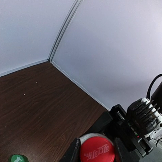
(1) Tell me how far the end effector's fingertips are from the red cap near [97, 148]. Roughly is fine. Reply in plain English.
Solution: I'd put it at 14 millimetres.
